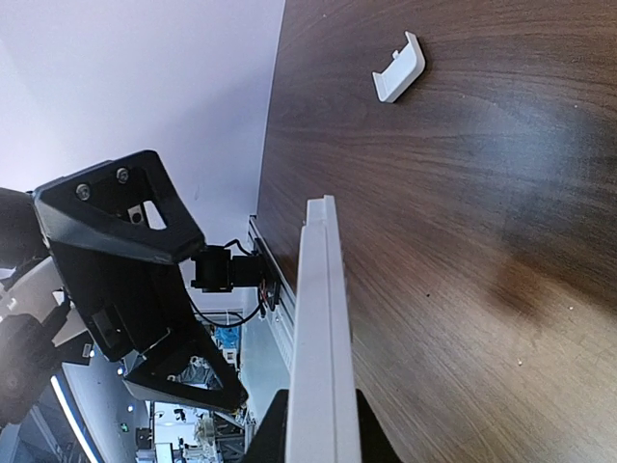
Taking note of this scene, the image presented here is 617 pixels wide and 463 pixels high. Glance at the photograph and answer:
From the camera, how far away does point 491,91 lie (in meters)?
0.160

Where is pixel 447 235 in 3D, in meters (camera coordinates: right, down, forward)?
(0.087, 0.004, 0.199)

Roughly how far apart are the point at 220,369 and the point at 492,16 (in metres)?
0.265

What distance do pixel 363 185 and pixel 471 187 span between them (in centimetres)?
13.4

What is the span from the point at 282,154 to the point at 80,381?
476.3cm

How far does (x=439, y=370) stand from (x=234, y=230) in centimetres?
67.7

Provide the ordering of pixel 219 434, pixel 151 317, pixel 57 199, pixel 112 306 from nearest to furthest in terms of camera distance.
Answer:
1. pixel 57 199
2. pixel 112 306
3. pixel 151 317
4. pixel 219 434

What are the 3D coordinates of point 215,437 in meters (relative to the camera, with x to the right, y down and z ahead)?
(-1.031, 2.196, 2.870)

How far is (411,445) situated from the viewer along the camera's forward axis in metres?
0.215

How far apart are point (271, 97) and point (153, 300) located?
584 millimetres

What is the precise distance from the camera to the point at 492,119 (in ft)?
0.532

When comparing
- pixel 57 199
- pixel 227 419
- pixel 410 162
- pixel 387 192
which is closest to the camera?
pixel 57 199

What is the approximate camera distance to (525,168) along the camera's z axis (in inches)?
5.61

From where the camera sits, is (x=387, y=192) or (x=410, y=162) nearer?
(x=410, y=162)

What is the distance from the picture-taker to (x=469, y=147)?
0.180 metres

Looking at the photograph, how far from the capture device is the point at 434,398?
0.198 m

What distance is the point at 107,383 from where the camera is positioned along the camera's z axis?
145.69 inches

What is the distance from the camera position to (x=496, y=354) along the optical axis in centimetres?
15.5

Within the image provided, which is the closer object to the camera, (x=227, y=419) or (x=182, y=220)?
(x=182, y=220)

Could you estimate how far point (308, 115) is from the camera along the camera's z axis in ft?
1.468

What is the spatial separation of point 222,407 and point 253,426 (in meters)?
0.789

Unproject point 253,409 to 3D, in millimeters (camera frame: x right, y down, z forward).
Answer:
(-168, 504, 813)

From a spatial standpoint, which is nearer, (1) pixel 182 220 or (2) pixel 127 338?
(1) pixel 182 220
